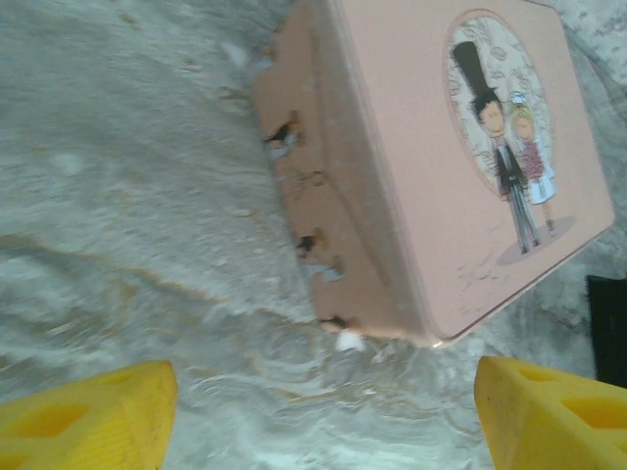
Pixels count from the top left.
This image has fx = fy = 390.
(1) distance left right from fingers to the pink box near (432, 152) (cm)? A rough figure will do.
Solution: 5 cm right.
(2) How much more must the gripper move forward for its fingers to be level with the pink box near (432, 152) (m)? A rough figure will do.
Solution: 0.11 m.
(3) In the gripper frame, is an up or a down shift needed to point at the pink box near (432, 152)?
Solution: Up.
